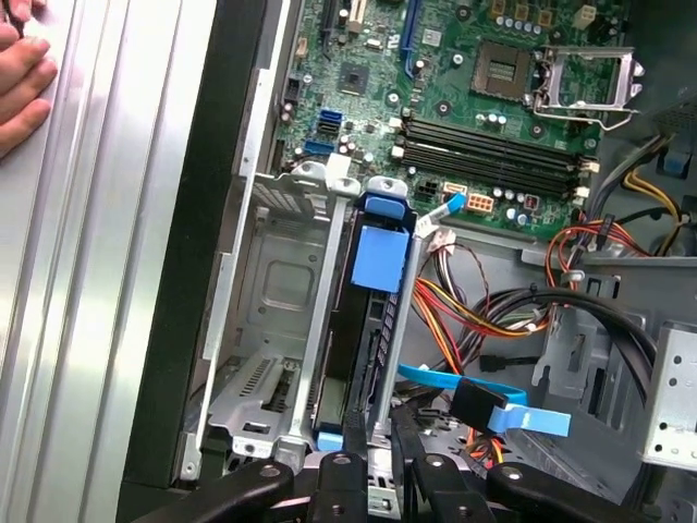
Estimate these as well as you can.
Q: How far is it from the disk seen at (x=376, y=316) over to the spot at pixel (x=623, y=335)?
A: Roughly 6.2 inches
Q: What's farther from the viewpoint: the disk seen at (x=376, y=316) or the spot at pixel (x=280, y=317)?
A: The spot at pixel (x=280, y=317)
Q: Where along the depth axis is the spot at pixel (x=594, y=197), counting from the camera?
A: Roughly 13.0 inches
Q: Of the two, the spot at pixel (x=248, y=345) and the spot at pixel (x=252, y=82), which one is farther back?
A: The spot at pixel (x=248, y=345)
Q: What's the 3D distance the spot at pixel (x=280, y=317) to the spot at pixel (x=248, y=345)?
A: Roughly 1.3 inches
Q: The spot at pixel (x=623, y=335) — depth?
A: Roughly 9.8 inches
